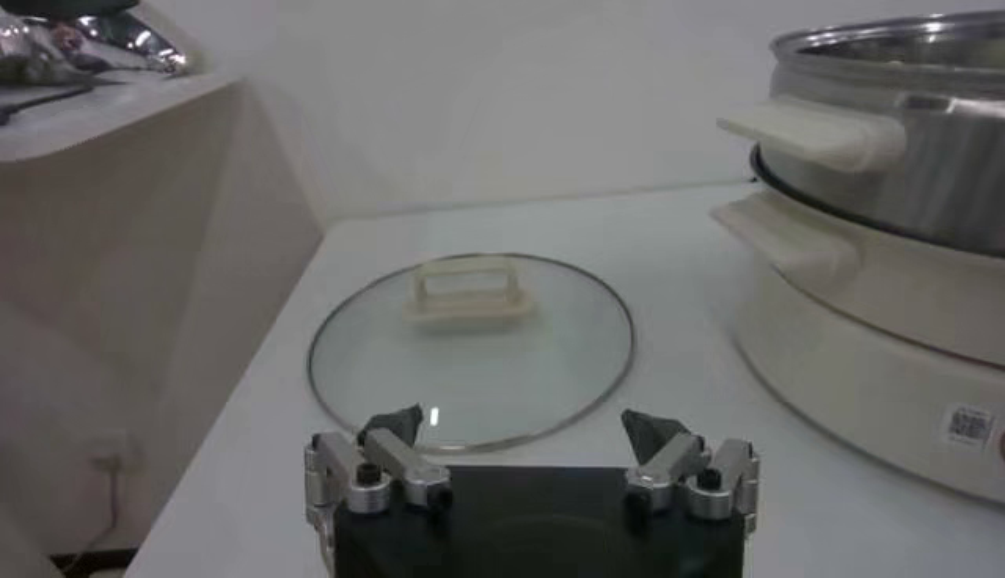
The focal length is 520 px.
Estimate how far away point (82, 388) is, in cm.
83.6
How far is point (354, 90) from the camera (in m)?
0.631
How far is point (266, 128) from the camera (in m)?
0.648
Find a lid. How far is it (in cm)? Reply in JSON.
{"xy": [490, 338], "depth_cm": 45.2}
